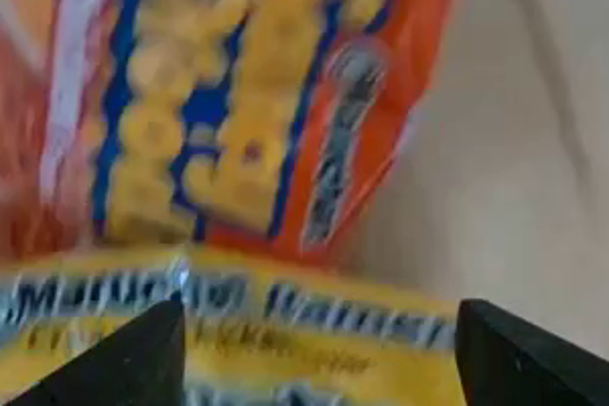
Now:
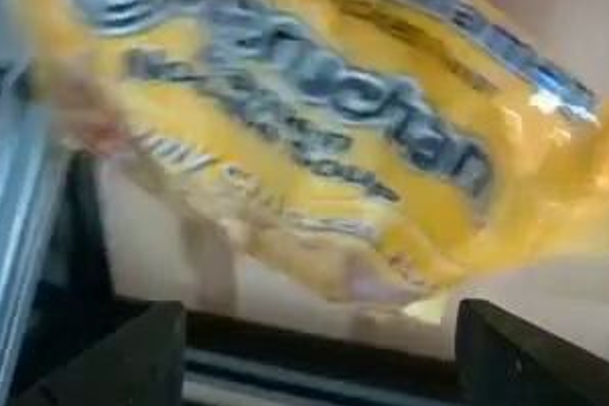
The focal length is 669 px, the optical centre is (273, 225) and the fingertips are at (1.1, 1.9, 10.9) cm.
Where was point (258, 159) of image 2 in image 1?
out of view
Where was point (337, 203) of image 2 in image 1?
out of view
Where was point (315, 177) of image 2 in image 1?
out of view
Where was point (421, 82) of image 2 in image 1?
[307, 379]
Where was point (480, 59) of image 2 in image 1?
[346, 339]
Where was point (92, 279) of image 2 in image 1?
out of view
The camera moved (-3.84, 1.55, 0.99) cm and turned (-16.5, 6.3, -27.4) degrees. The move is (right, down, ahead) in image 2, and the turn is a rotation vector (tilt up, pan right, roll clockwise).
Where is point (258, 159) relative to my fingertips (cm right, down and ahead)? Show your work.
Same point in image 1: out of view, so can't triangulate
Depth by eye ≈ 14.7 cm
Right of the camera = (x − centre x) × depth ÷ focal length = (258 − 273) × 14.7 ÷ 669 = -0.3 cm
Down from the camera = (y − centre y) × depth ÷ focal length = (159 − 225) × 14.7 ÷ 669 = -1.5 cm
Offset = (right, down, depth) − fingertips = (-0.3, -1.5, 14.7) − (1.1, 1.9, 10.9) = (-1.4, -3.4, 3.8) cm
Is that point where the fingertips would close? no
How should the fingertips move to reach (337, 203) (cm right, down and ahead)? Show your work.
Same point in image 1: out of view, so can't triangulate
Depth by eye ≈ 14.5 cm
Right of the camera = (x − centre x) × depth ÷ focal length = (337 − 273) × 14.5 ÷ 669 = 1.4 cm
Down from the camera = (y − centre y) × depth ÷ focal length = (203 − 225) × 14.5 ÷ 669 = -0.5 cm
Offset = (right, down, depth) − fingertips = (1.4, -0.5, 14.5) − (1.1, 1.9, 10.9) = (0.3, -2.4, 3.6) cm
Is that point where the fingertips would close? no
